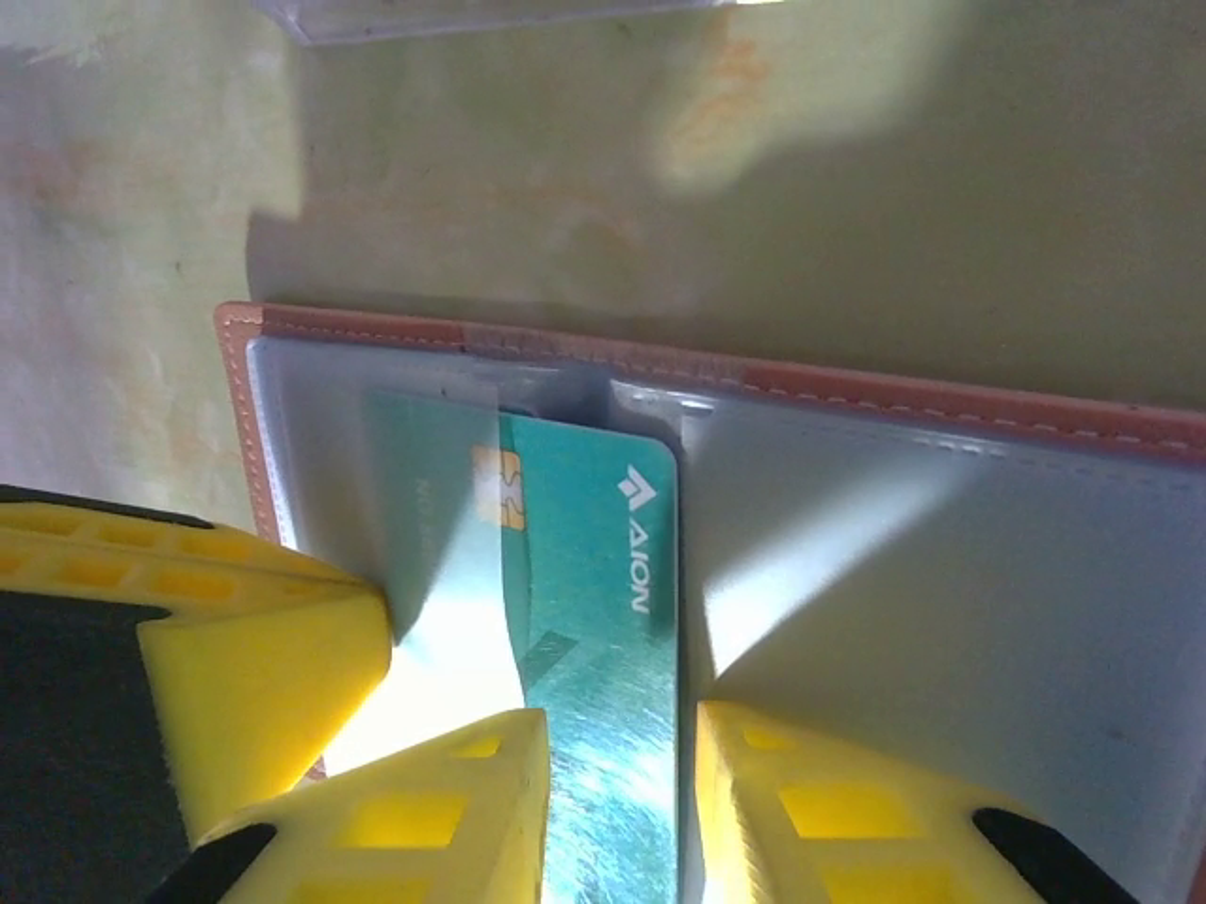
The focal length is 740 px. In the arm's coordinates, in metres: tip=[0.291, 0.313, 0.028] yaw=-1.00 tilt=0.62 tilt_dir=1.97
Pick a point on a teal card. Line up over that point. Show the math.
Teal card: pixel (594, 565)
Where the gripper would land: (653, 708)
Error right in the picture ≈ -0.008 m
Error up in the picture ≈ 0.019 m
Picture right, in the arm's axes = (cos(yaw), sin(yaw)) = (cos(-1.00), sin(-1.00)) = (0.540, -0.841)
Picture up, in the arm's axes = (-sin(yaw), cos(yaw)) = (0.841, 0.540)
Move = error right × picture right + error up × picture up = -0.008 × (0.540, -0.841) + 0.019 × (0.841, 0.540) = (0.012, 0.017) m
New position = tip + move = (0.291, 0.313) + (0.012, 0.017) = (0.303, 0.330) m
Distance to move = √(0.012² + 0.017²) = 0.021 m
Lined up before moving (within 0.02 m)? 0.021 ≥ 0.02, so no
